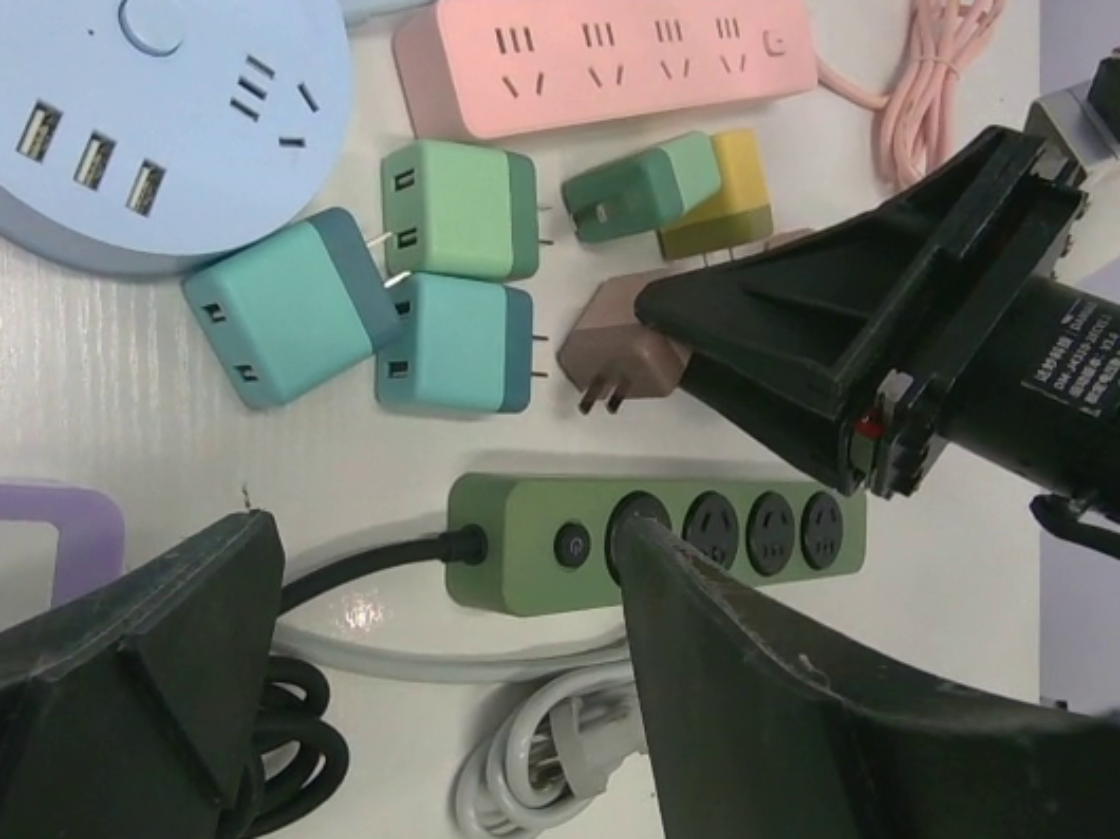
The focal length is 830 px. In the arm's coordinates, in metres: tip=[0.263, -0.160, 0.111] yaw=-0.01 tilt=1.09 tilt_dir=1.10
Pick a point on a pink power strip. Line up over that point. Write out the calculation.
Pink power strip: pixel (493, 68)
Where the gripper would land: (216, 501)
Gap right in the picture ≈ 0.074 m
Gap up in the picture ≈ 0.134 m
Picture right, in the arm's axes = (cos(yaw), sin(yaw)) = (cos(-0.01), sin(-0.01)) = (1.000, -0.010)
Picture up, in the arm's axes = (-sin(yaw), cos(yaw)) = (0.010, 1.000)
Move = gap right × picture right + gap up × picture up = 0.074 × (1.000, -0.010) + 0.134 × (0.010, 1.000) = (0.075, 0.133) m
New position = tip + move = (0.263, -0.160) + (0.075, 0.133) = (0.338, -0.027) m
Distance to move = √(0.075² + 0.133²) = 0.153 m
Lined up before the move (within 0.02 m)? 0.153 ≥ 0.02, so no
